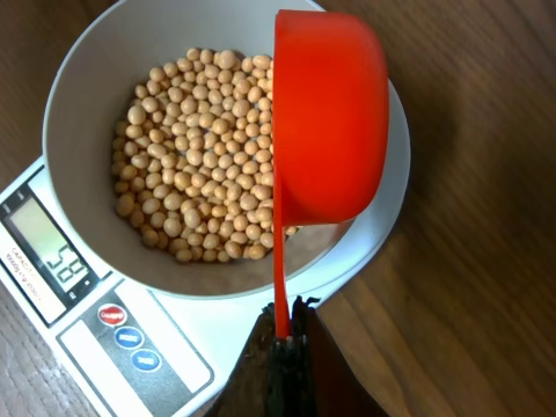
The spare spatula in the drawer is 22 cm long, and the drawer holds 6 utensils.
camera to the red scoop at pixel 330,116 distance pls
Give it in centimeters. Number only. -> 8.8
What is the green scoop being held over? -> The scoop is red; it's over a bowl.
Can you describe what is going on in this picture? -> A gripper holds a red scoop by its handle above a pale bowl containing many small, round tan beans. The bowl sits on a white kitchen scale with a display and a few buttons. The scale is on a brown wooden surface.
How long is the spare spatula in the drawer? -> The spare spatula is 22 cm long.
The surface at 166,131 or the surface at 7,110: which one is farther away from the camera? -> surface at 7,110
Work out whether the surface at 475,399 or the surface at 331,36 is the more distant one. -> surface at 475,399
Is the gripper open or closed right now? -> The gripper is closed on a thin handle.
